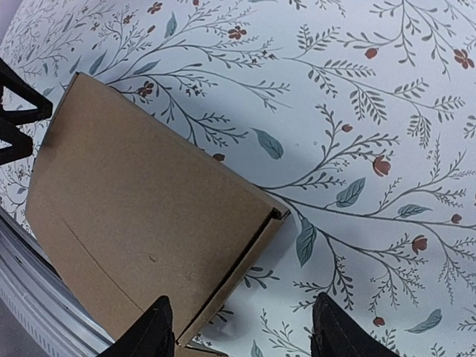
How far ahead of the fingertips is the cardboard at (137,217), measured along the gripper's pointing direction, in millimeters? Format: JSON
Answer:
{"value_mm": 43}
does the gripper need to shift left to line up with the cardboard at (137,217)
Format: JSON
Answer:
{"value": true}
